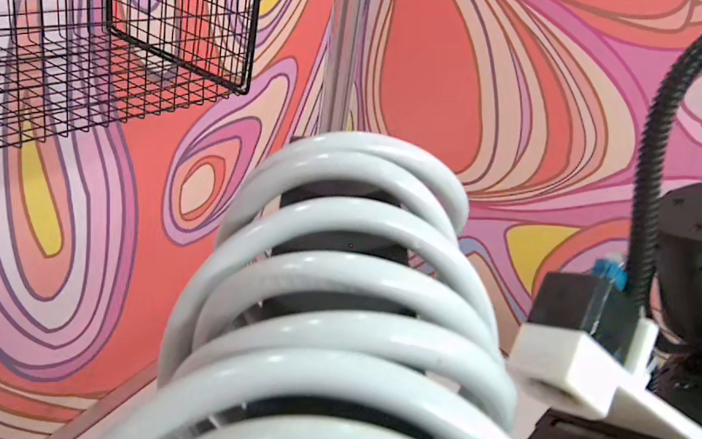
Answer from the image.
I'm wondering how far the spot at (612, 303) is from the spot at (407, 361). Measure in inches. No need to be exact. 6 inches
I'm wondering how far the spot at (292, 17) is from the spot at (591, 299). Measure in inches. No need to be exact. 24 inches
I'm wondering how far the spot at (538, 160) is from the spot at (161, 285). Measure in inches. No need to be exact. 20 inches
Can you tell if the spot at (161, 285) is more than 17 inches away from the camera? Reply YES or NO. YES
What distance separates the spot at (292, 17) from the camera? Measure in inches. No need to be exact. 29 inches
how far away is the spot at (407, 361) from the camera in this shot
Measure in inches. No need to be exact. 3 inches
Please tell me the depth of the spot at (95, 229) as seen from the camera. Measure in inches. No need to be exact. 23 inches
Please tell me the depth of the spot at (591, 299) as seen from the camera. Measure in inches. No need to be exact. 9 inches
